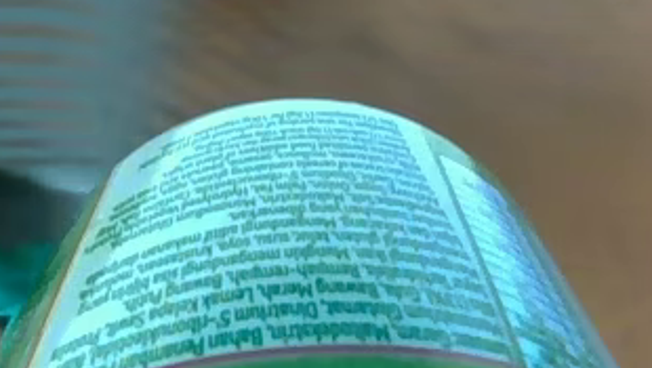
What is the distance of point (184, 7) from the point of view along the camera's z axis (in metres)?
0.56

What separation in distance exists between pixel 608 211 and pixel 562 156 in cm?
5.2

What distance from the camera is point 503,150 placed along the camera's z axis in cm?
52.5

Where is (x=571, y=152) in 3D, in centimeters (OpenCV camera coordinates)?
(18.5, -2.4, 52.6)

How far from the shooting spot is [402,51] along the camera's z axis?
554mm

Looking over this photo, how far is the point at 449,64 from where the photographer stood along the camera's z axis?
0.55 meters

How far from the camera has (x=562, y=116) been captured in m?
0.54

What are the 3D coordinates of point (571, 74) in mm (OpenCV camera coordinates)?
(194, -87, 551)

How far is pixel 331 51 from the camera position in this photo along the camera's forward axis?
1.811 ft

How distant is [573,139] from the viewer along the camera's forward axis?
1.738 ft

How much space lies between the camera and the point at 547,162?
522 mm

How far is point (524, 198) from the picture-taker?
51.2 cm

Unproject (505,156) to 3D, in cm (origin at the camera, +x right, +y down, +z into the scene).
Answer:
(13.5, -2.1, 52.3)
